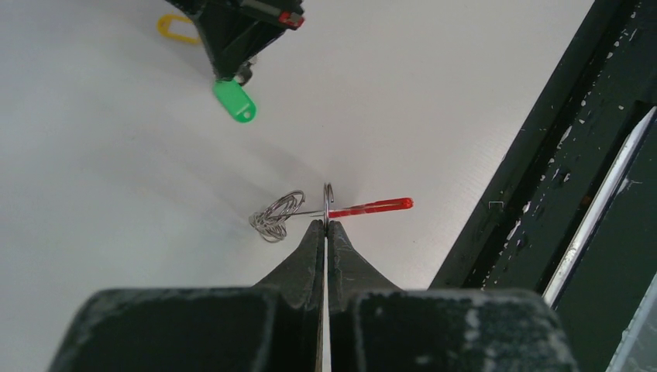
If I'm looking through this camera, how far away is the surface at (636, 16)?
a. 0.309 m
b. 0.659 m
a. 0.309 m
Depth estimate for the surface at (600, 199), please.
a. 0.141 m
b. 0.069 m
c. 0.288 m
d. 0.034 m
c. 0.288 m
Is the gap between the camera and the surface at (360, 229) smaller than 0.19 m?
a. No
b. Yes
a. No
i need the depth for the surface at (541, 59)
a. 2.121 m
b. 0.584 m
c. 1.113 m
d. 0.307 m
d. 0.307 m
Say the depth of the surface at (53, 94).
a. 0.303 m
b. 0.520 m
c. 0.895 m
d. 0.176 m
a. 0.303 m
